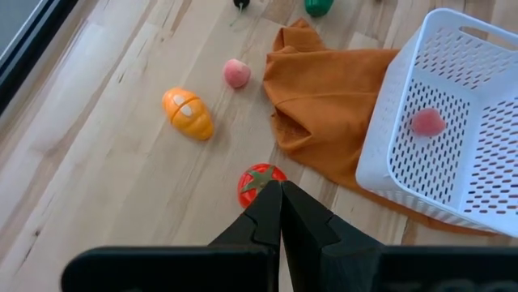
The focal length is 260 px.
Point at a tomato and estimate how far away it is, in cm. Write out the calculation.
Position in the image: (263, 173)
Opposite edges: (238, 194), (277, 167)
Size in the image = sqrt((277 - 238)**2 + (194 - 167)**2) = 47 px
Real size ~ 4.8 cm
Depth = focal length * real size / size in the image = 260 * 4.8 / 47 = 26.6 cm
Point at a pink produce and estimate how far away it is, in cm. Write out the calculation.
Position in the image: (429, 124)
Opposite edges: (419, 111), (435, 135)
Size in the image = sqrt((435 - 419)**2 + (135 - 111)**2) = 29 px
Real size ~ 3.2 cm
Depth = focal length * real size / size in the image = 260 * 3.2 / 29 = 28.7 cm
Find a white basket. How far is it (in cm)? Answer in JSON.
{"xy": [447, 174], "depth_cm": 30.9}
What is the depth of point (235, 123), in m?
0.32
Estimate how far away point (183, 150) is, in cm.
31.1
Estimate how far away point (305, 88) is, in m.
0.32
